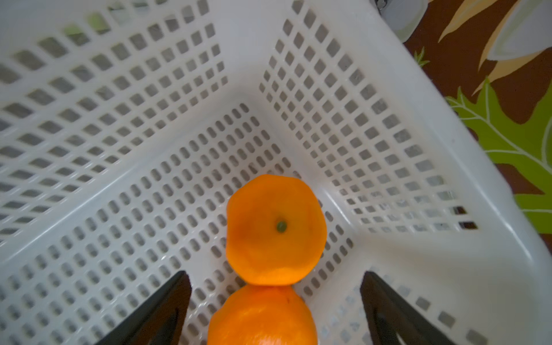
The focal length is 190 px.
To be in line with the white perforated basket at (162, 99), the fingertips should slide 3 inches left.
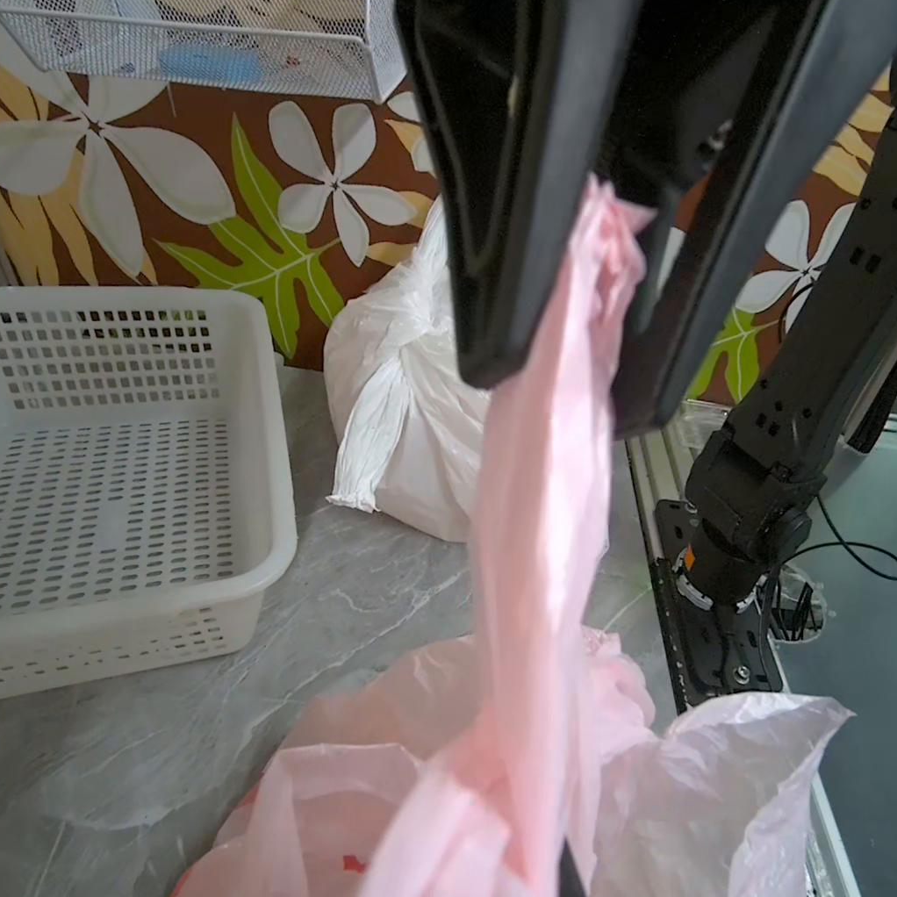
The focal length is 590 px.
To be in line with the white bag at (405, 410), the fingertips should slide 3 inches left.
